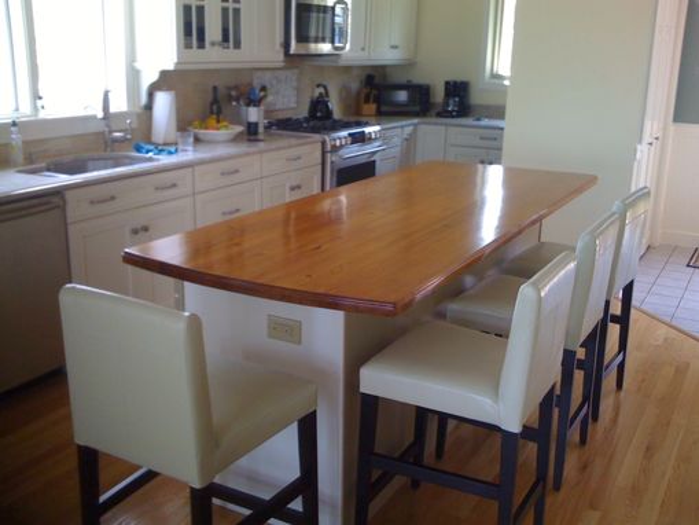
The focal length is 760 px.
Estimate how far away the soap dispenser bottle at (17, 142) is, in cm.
356.1
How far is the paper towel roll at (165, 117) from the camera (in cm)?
430.1
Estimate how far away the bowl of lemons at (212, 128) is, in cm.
459.4
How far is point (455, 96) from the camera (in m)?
6.359
